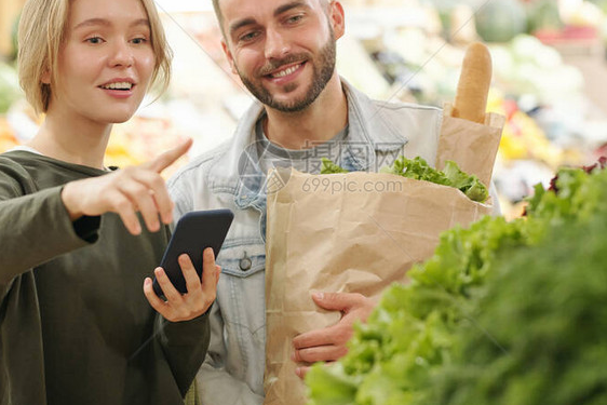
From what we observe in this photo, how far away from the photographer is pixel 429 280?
3.67ft

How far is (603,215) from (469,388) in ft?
0.68

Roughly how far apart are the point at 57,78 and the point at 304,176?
1.56 ft

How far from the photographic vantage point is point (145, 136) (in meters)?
4.57

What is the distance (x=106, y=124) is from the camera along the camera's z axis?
1797mm

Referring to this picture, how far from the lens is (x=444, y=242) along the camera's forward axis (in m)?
1.18

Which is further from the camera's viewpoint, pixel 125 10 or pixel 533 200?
pixel 125 10

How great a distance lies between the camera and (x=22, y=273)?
1503 millimetres

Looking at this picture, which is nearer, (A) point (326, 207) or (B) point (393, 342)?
(B) point (393, 342)

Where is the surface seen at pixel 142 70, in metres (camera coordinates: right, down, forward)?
(-0.29, -0.24, 1.73)

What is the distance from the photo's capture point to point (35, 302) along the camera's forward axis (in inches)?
62.1

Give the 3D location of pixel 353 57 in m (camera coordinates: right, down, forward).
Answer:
(0.25, -0.72, 4.75)

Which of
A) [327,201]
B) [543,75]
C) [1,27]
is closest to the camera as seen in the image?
[327,201]

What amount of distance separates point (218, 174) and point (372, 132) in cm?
34

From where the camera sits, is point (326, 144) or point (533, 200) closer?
point (533, 200)

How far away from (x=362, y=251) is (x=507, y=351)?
785mm

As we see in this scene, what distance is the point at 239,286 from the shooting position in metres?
1.87

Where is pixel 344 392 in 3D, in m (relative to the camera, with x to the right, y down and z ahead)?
(0.05, 0.22, 1.10)

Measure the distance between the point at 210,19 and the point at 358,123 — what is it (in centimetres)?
375

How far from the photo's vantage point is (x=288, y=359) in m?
1.64

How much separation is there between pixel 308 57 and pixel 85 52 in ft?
1.52

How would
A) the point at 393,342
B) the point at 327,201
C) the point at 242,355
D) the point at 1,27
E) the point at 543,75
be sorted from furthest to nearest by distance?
the point at 543,75
the point at 1,27
the point at 242,355
the point at 327,201
the point at 393,342

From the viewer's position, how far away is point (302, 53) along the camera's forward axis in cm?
191
